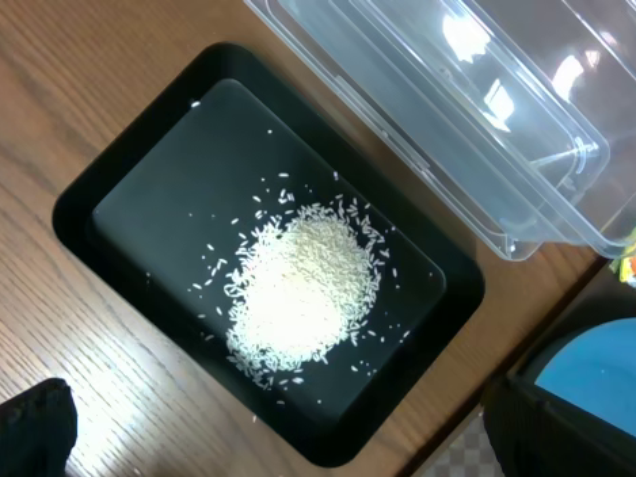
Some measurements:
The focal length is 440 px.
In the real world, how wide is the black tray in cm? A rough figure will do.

20 cm

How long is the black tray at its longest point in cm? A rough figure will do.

29 cm

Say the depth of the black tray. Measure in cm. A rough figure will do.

35 cm

